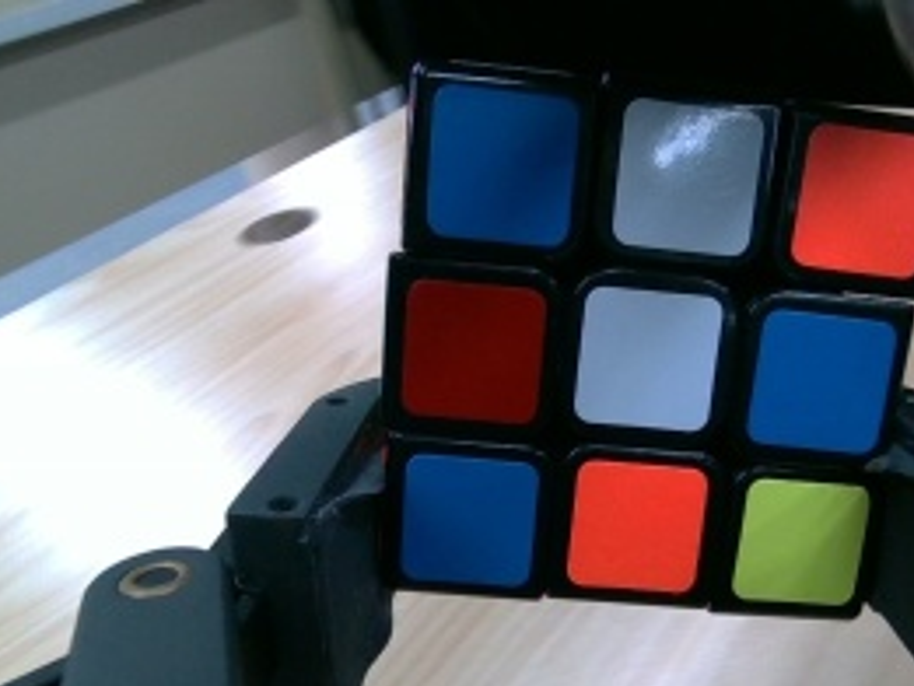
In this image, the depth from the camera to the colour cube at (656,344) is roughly 82 mm.
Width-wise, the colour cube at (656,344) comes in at 57 mm.
